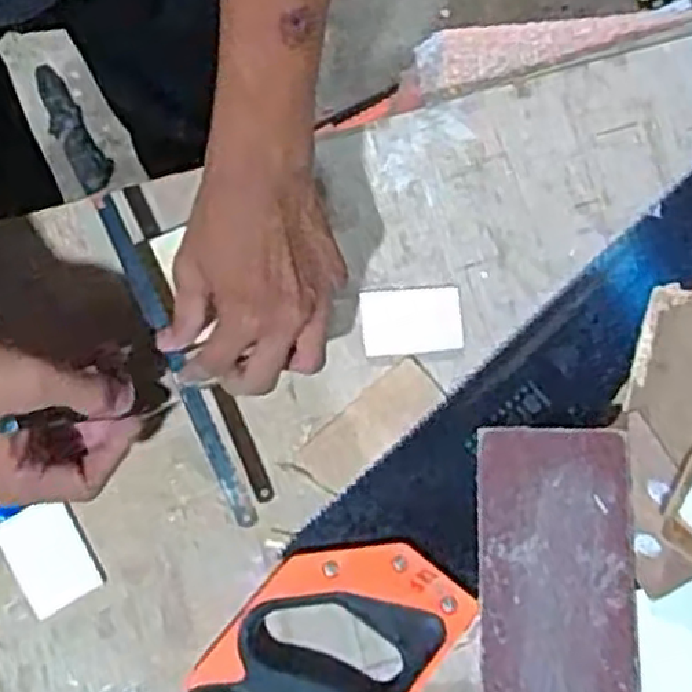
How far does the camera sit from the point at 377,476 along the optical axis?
611mm

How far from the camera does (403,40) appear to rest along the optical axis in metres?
1.409

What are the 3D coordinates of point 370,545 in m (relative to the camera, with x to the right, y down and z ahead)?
(0.016, 0.122, 0.591)

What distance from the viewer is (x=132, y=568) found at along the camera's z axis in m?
0.602

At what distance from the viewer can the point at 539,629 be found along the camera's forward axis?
0.559 meters

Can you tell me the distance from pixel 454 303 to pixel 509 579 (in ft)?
0.595

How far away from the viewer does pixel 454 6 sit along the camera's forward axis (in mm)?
1418

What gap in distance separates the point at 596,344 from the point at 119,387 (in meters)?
0.304

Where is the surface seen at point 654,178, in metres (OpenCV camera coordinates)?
(0.215, -0.117, 0.653)

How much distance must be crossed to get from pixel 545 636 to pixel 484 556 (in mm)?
57

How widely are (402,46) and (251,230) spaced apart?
38.73 inches

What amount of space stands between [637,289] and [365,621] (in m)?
0.276

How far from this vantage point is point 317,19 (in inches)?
18.18

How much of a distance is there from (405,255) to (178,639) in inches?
11.12

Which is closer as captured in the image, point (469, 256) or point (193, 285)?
point (193, 285)

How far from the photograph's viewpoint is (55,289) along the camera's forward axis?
63.5cm

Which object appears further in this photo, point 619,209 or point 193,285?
point 619,209

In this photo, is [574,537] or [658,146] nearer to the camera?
[574,537]

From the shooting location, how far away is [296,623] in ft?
1.955

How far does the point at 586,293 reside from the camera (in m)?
0.633

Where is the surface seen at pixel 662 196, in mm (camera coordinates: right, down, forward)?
(219, -104, 648)
